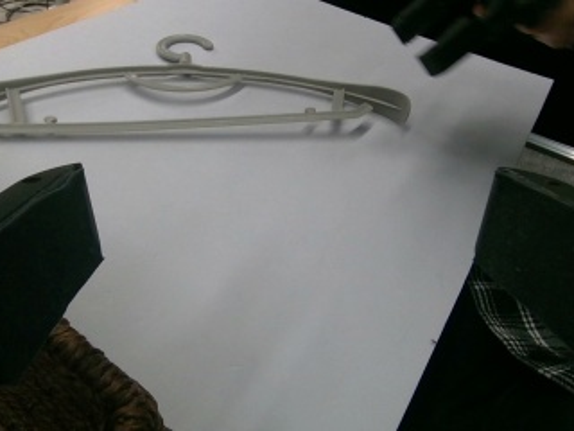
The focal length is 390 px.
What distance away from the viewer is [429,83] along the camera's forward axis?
0.446 meters

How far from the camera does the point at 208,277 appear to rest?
248mm

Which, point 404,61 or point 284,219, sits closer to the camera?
point 284,219

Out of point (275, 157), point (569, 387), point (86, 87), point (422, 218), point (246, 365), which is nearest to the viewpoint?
point (246, 365)

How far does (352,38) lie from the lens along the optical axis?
0.502 m

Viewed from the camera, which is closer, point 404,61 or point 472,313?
point 472,313

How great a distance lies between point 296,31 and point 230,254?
1.170ft

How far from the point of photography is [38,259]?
0.218ft

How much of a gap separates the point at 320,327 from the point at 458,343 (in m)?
0.146

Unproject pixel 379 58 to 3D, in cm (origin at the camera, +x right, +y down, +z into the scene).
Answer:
(11.0, -18.8, 47.2)

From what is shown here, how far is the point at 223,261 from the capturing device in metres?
0.257

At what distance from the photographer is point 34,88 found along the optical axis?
34.3 cm

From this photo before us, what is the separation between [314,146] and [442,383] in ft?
0.706

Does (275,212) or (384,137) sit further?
(384,137)

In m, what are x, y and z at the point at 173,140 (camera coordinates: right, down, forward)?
(-0.098, -0.064, 0.329)

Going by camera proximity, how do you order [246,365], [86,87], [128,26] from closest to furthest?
[246,365], [86,87], [128,26]

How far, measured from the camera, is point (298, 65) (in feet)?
1.446

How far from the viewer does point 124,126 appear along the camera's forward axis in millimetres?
324

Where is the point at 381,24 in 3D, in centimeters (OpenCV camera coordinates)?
(12.9, -26.3, 54.1)

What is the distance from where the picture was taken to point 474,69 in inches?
18.83

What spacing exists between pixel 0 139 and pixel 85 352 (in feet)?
0.972

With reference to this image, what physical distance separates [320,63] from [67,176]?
0.416 meters

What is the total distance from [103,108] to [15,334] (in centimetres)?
33.3
